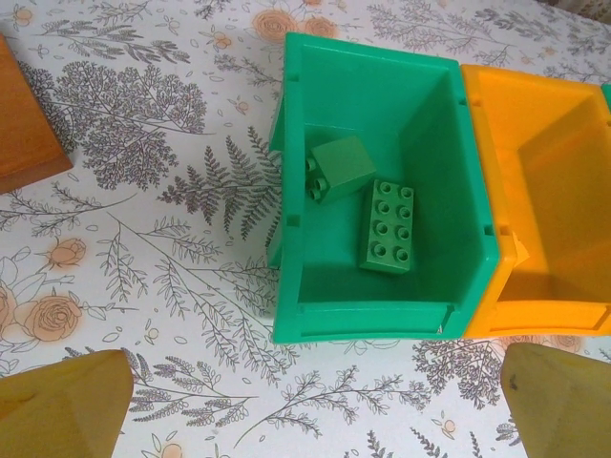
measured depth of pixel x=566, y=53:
16 inches
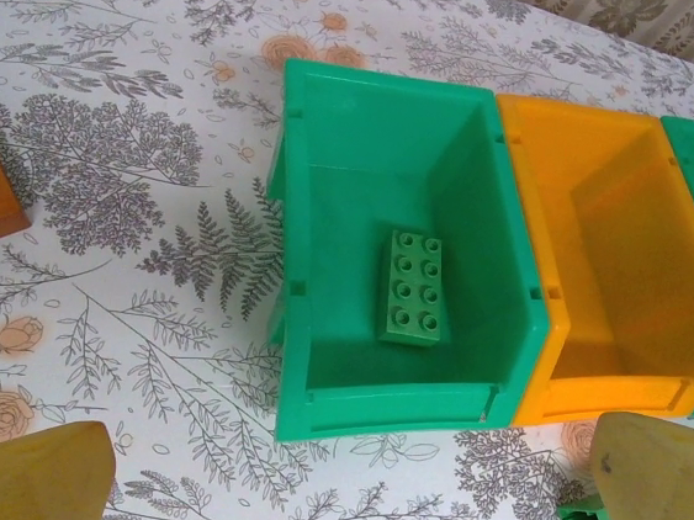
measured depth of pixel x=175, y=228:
11 inches
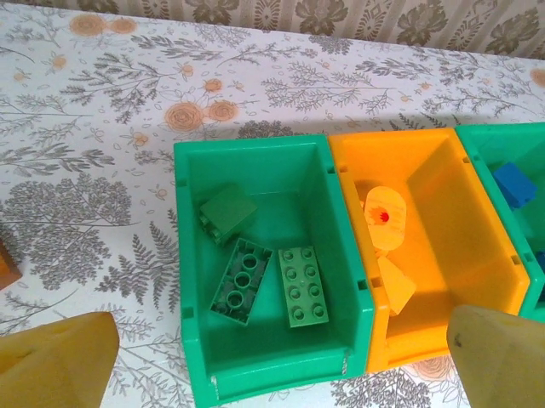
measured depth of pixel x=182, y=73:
15 inches
